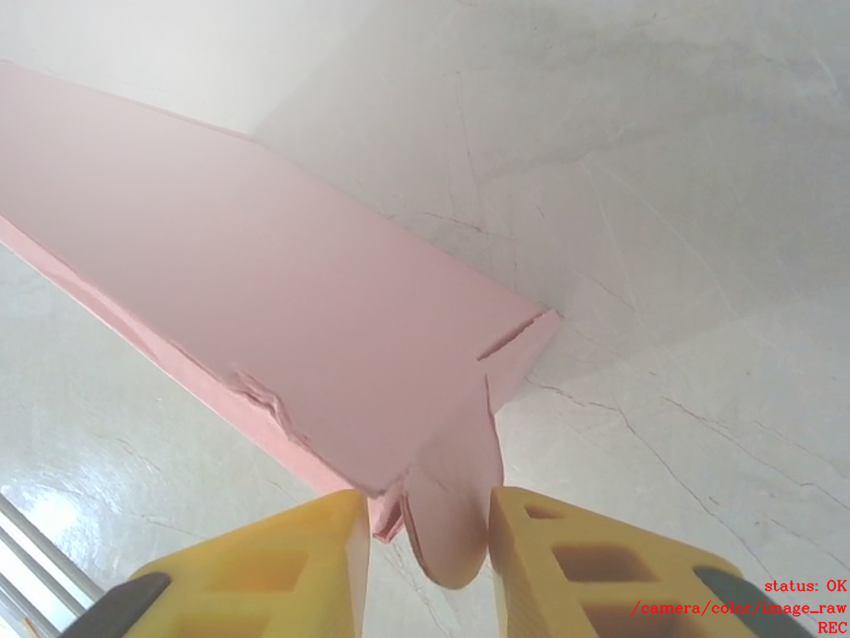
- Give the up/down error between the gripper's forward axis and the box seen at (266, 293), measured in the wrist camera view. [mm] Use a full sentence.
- According to the wrist camera, the box seen at (266, 293) sits relative to the claw's center line at 34 mm up.
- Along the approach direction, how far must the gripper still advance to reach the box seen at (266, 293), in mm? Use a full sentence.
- Moving straight along its axis, the tool tip reaches the level of the box seen at (266, 293) after 21 mm.
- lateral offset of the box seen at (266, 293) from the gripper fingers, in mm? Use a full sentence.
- Seen from the wrist camera, the box seen at (266, 293) is offset from the fingertips by 30 mm left.
